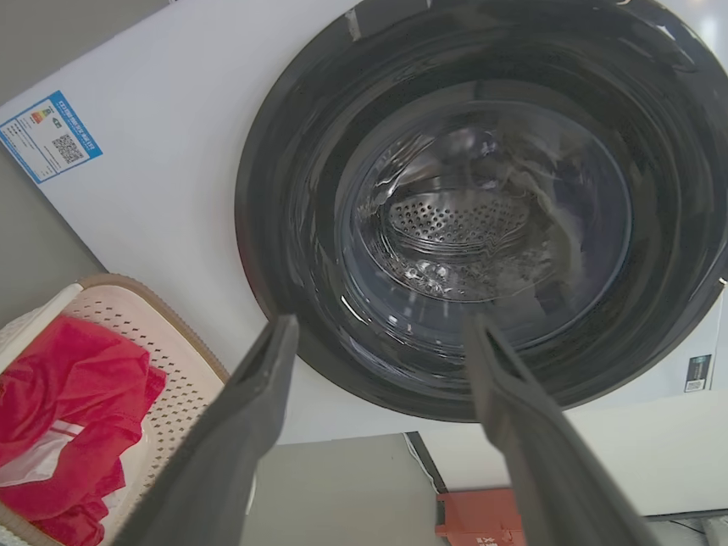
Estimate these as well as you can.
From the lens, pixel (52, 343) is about 40.1cm away.
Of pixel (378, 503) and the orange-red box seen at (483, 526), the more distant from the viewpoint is the orange-red box seen at (483, 526).
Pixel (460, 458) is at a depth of 135.2cm.
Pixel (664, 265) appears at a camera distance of 37.7cm.
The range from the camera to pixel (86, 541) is 39.2cm.
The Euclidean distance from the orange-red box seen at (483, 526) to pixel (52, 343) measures 143.2cm.
